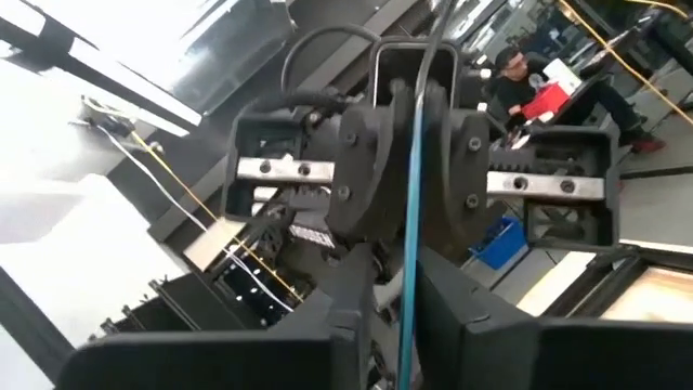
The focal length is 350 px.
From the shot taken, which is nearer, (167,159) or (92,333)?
(92,333)

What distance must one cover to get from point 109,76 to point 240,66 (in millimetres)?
1357

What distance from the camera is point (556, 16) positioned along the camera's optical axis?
3.198 m

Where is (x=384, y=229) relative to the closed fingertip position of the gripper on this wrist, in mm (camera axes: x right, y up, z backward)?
(3, 5, -32)

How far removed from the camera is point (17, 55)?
1.291 metres

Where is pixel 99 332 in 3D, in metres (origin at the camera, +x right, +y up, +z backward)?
(-1.690, -0.912, -2.314)

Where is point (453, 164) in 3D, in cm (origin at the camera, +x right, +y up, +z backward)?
(4.2, 1.3, -14.6)

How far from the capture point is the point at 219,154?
10.705ft

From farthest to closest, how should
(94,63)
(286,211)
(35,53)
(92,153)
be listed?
(92,153) → (94,63) → (35,53) → (286,211)

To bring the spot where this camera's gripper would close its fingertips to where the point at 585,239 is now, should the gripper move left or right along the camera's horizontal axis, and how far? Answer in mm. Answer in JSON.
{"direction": "right", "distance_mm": 97}

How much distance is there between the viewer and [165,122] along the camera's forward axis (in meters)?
2.140

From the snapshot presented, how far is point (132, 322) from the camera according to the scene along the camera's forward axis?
237.9 cm

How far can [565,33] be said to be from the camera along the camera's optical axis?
10.501 ft

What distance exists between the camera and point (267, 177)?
0.174m

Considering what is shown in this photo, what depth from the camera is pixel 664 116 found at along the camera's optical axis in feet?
9.453

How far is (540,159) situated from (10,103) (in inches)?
133.70

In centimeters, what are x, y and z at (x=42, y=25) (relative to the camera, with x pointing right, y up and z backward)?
(-114.5, 62.7, -128.4)

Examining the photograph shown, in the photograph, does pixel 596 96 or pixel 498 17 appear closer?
pixel 596 96

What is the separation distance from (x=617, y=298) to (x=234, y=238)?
321.4 cm

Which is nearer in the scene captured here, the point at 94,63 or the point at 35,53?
the point at 35,53

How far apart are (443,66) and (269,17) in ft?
9.348

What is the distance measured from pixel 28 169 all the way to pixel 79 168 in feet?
1.375

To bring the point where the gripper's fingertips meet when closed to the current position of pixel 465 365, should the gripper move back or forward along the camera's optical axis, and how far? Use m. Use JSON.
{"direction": "back", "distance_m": 0.049}

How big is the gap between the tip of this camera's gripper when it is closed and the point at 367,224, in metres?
0.033

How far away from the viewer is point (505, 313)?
6.1 cm

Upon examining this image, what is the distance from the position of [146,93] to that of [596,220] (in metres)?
2.171

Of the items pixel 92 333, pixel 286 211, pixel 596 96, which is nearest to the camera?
pixel 286 211
